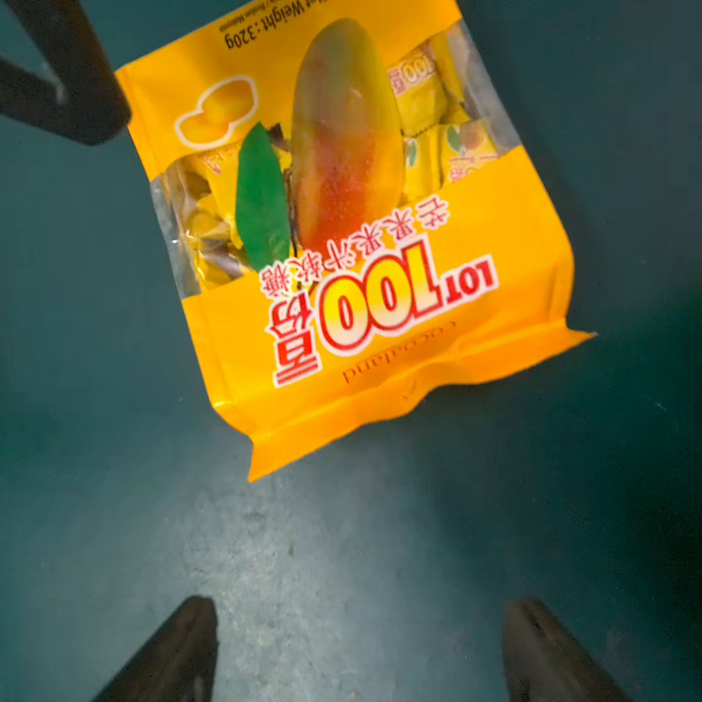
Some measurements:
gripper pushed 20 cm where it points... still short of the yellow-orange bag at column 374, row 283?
No.
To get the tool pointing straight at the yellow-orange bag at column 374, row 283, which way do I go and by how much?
Right by 0.8 cm and up by 4.7 cm.
